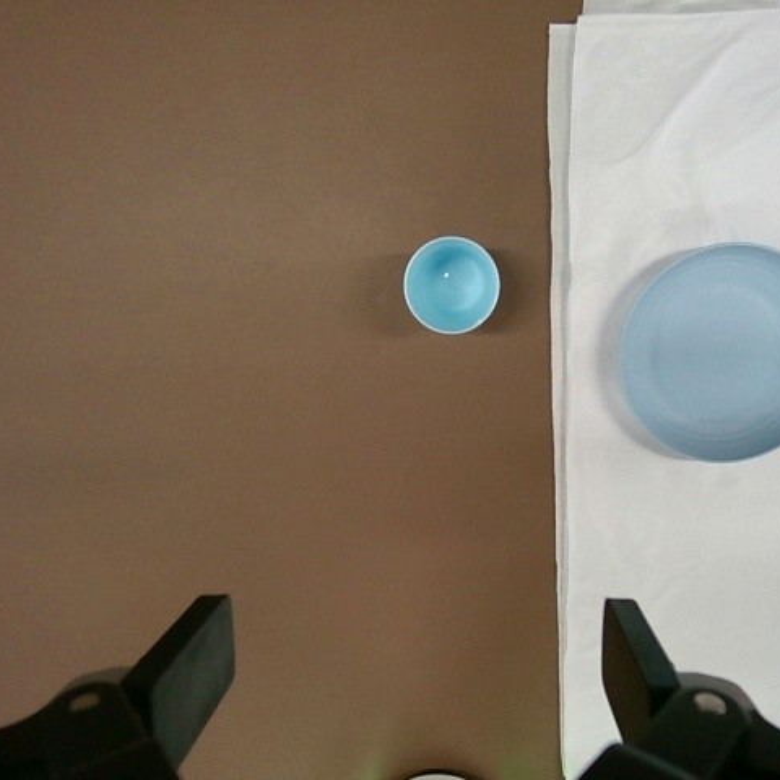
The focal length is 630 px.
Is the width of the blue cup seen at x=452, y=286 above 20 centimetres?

nope

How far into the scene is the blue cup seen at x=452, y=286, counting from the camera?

Around 58 centimetres.

